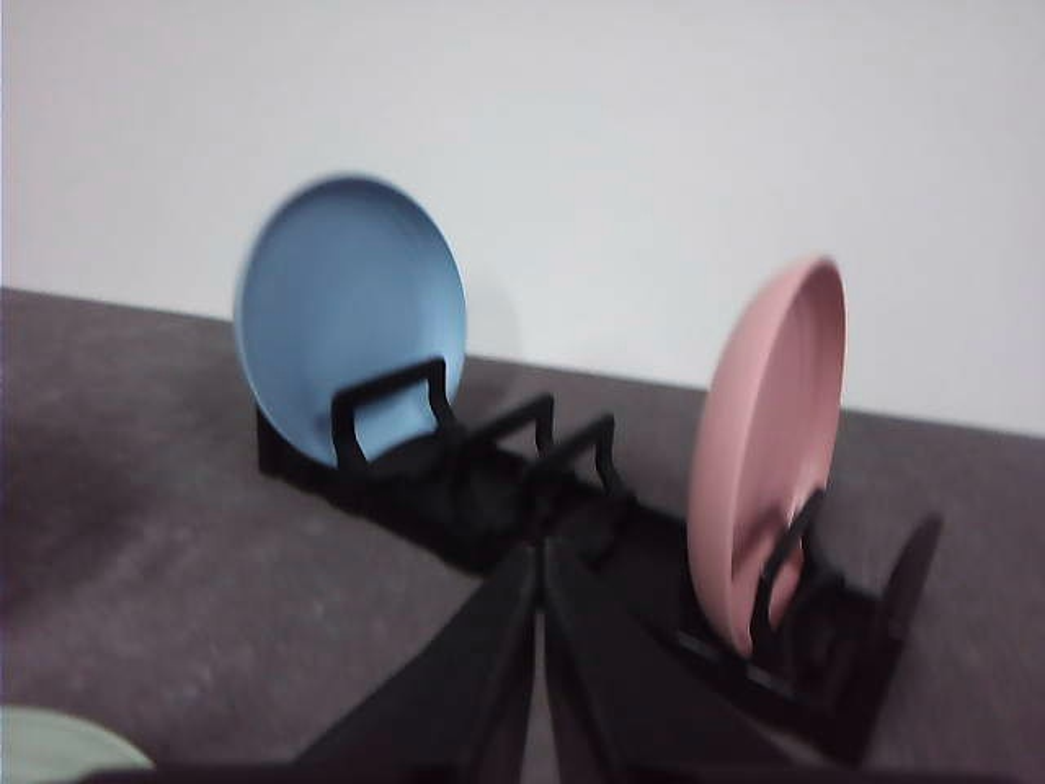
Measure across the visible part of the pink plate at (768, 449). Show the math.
Actual size ≈ 17.1 cm
Edge pixels: (728, 642), (799, 262)
Size in pixels = √((799 - 728)² + (642 - 262)²) = 387 px
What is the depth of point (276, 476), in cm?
51.1
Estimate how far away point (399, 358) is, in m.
0.55
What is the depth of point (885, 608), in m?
0.32
